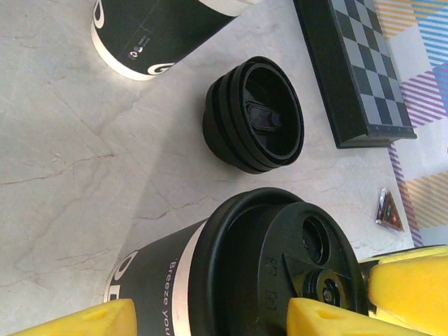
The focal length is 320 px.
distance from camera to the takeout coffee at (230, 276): 10.5 cm.
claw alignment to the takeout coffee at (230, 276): Right: 0.6 cm, up: 0.3 cm.
